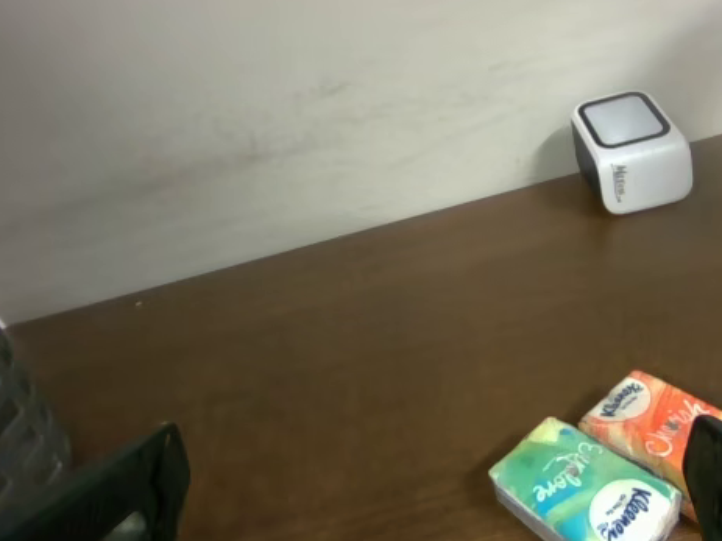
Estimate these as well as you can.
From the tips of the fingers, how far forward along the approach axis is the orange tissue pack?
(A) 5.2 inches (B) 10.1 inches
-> (A)
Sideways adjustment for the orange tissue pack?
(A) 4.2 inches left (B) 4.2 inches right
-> (B)
